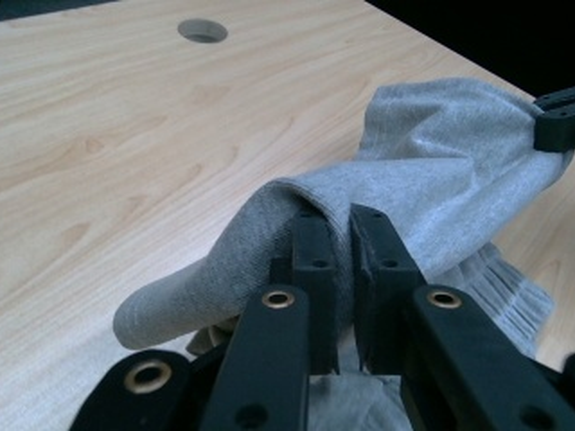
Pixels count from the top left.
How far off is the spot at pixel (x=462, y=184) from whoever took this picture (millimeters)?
184 millimeters
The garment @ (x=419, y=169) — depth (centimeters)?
16.5 centimeters
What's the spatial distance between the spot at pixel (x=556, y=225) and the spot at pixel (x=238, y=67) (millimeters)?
308 millimeters
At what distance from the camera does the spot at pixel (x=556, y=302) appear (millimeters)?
258 millimeters
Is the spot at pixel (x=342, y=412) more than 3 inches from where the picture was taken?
yep
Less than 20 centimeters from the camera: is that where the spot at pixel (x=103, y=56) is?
nope
